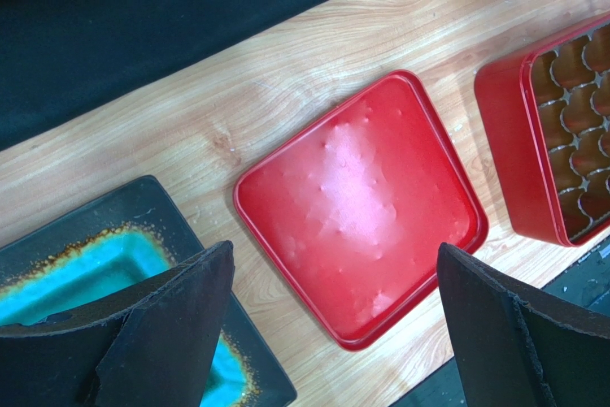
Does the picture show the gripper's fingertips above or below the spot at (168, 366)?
In the picture, the gripper's fingertips are above the spot at (168, 366).
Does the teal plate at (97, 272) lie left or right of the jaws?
left
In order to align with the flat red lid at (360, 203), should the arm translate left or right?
I'm going with right.
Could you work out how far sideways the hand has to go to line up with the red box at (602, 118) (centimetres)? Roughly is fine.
From here, 25 centimeters to the right.
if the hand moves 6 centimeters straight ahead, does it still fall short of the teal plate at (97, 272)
nope
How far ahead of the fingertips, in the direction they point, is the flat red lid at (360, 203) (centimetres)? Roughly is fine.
12 centimeters along the approach axis.
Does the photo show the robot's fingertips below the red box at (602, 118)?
Yep.
